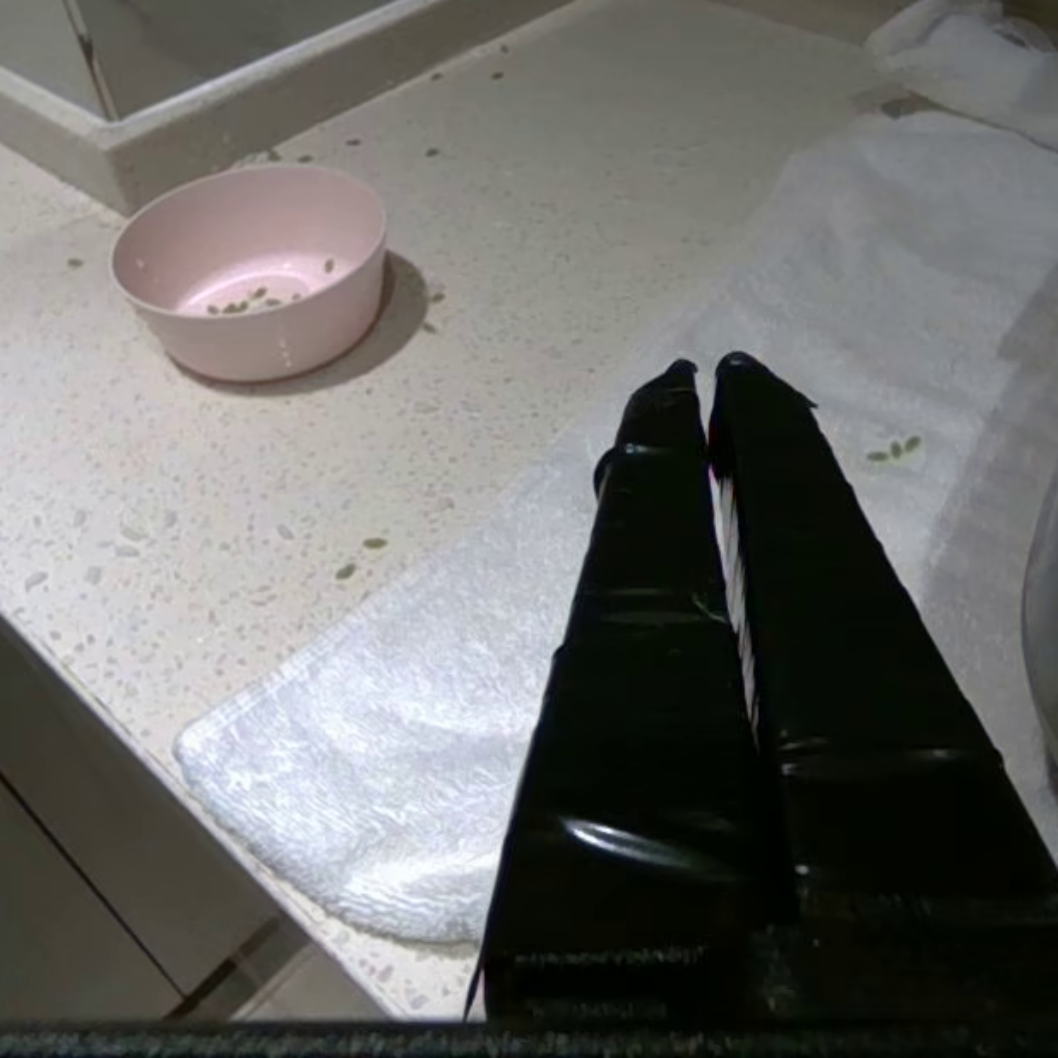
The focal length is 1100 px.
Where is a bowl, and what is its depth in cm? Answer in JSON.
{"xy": [250, 250], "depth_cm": 53.2}
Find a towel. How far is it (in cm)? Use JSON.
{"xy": [920, 293], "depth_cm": 50.2}
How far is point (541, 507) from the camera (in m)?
0.41
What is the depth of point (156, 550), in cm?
41.2
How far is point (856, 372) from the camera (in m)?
0.47
